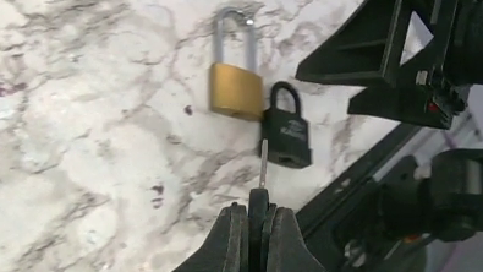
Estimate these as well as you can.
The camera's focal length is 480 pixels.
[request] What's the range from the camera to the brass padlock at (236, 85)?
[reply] Somewhere near 45.0cm.
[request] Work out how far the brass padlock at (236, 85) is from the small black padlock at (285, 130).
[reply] ~6.4cm
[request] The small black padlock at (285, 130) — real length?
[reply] 9.1cm, roughly.
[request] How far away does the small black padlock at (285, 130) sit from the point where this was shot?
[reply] Approximately 46.7cm.
